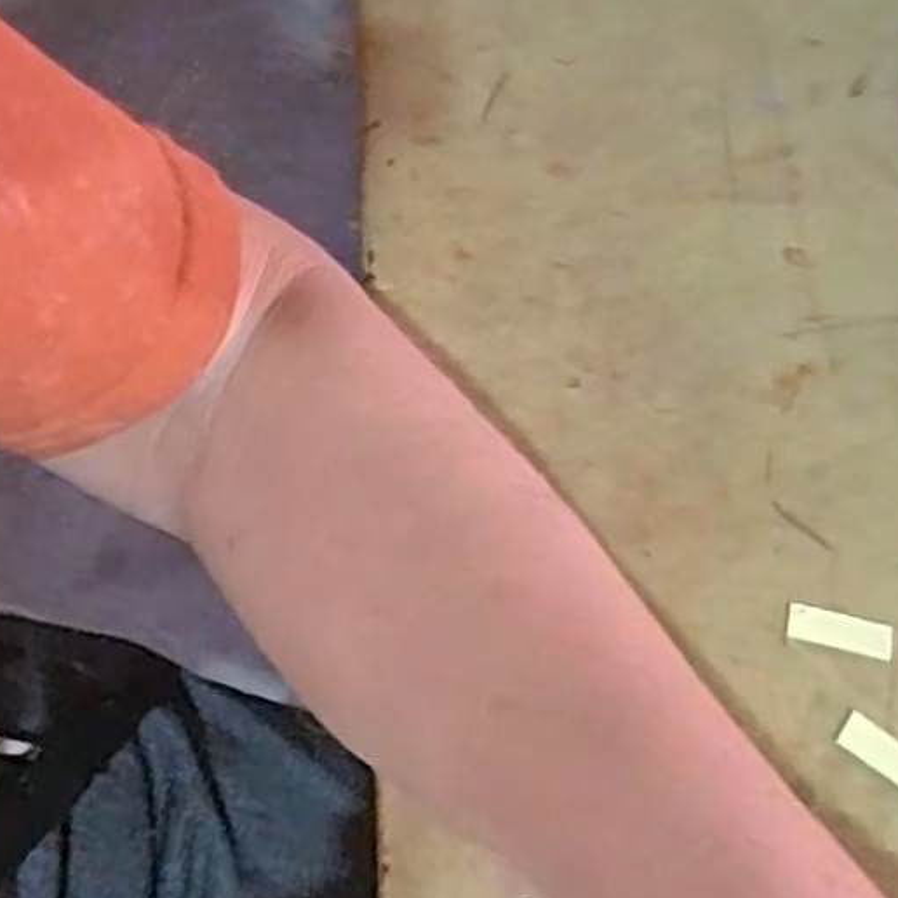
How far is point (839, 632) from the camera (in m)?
0.300
